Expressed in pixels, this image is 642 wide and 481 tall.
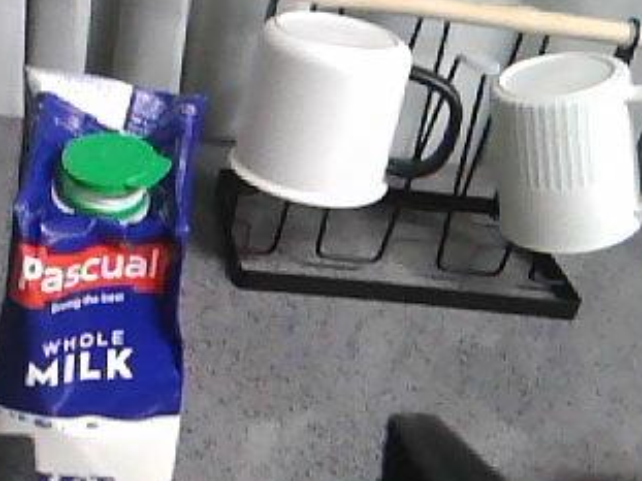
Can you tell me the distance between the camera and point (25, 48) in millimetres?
729

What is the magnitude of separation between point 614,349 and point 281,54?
0.286 meters

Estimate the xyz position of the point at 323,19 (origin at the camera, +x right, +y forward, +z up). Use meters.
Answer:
(0.001, 0.582, 0.127)

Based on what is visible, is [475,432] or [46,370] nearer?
[46,370]

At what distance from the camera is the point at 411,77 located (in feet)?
1.880

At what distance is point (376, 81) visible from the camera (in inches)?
21.48

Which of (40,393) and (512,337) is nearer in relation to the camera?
(40,393)

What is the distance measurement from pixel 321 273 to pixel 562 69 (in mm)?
189

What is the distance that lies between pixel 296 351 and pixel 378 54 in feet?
0.565

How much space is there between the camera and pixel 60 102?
0.334 m

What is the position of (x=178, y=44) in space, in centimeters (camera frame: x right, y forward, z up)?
(-10.7, 75.7, 14.8)

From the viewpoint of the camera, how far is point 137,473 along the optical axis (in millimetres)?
358

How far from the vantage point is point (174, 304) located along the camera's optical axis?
33.4 centimetres

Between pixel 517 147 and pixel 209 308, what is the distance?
20.3 cm

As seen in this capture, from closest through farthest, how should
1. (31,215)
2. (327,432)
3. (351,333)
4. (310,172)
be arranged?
(31,215) → (327,432) → (310,172) → (351,333)

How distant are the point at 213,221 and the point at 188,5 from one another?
176 mm

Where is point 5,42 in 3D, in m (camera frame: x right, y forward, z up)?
(-0.227, 0.713, 0.143)

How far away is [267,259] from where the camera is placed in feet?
2.102

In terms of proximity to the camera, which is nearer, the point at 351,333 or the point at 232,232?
the point at 351,333

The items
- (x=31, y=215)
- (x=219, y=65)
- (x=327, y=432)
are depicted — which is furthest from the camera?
(x=219, y=65)

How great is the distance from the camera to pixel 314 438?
0.519 m

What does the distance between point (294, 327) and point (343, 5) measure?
191 mm

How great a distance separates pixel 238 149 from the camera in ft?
1.936
